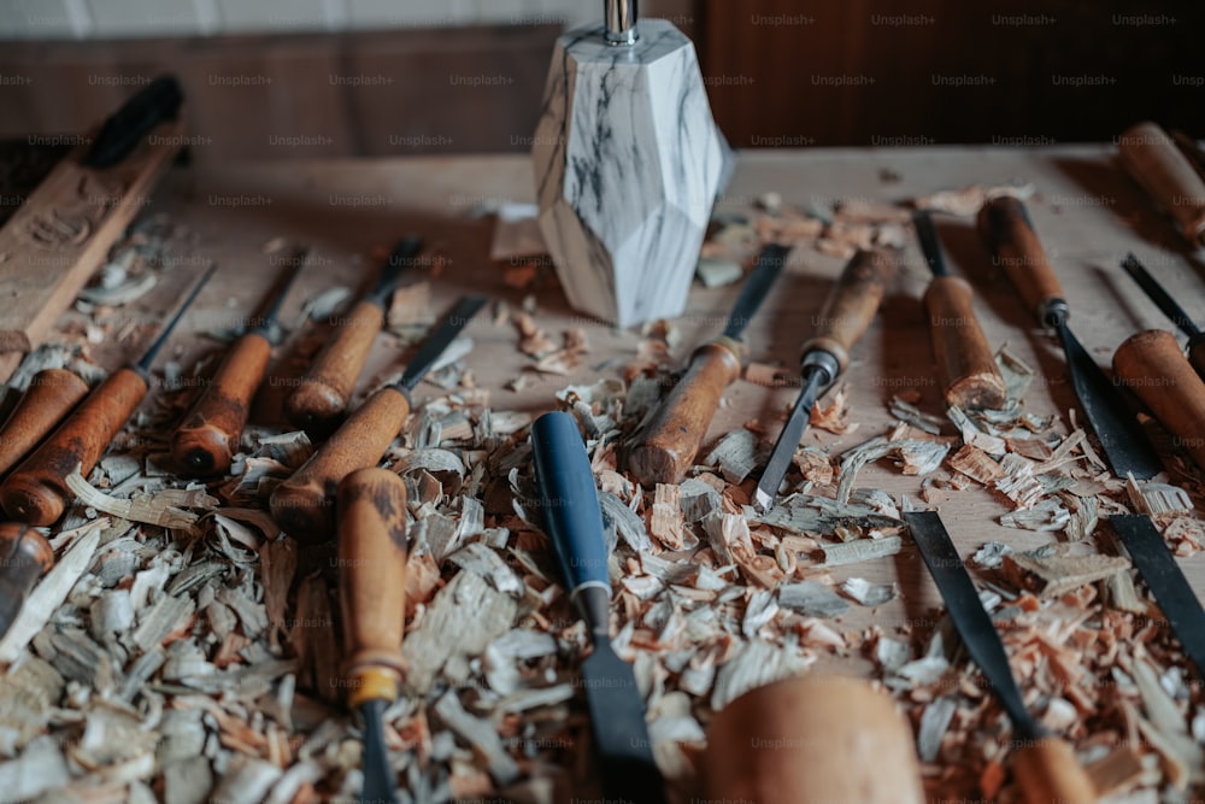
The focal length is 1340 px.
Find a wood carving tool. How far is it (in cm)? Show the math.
Pixel: (1056, 316)
Edge pixels: (991, 200), (1145, 477)
Size in the image = sqrt((1145 - 991)^2 + (477 - 200)^2) = 317 px
True size: about 19.7 cm
Distance from the camera = focal length * true size / size in the image = 1340 * 19.7 / 317 = 83.3 cm
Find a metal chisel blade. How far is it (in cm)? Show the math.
Pixel: (969, 615)
Edge pixels: (916, 511), (1032, 735)
Size in the image = sqrt((1032 - 916)^2 + (735 - 511)^2) = 252 px
True size: about 12.4 cm
Distance from the camera = focal length * true size / size in the image = 1340 * 12.4 / 252 = 65.9 cm
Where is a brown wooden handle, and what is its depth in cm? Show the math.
Pixel: (372, 581)
Edge pixels: (372, 468), (372, 697)
Size in the image = 697 - 468 = 229 px
True size: about 10.9 cm
Distance from the camera = focal length * true size / size in the image = 1340 * 10.9 / 229 = 63.8 cm
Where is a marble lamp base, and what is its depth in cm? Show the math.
Pixel: (628, 171)
Edge pixels: (625, 326), (642, 19)
Size in the image = sqrt((642 - 625)^2 + (326 - 19)^2) = 307 px
True size: about 18.8 cm
Distance from the camera = focal length * true size / size in the image = 1340 * 18.8 / 307 = 82.1 cm
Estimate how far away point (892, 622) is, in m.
0.663
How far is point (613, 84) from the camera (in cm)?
78.6
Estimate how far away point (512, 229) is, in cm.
97.7
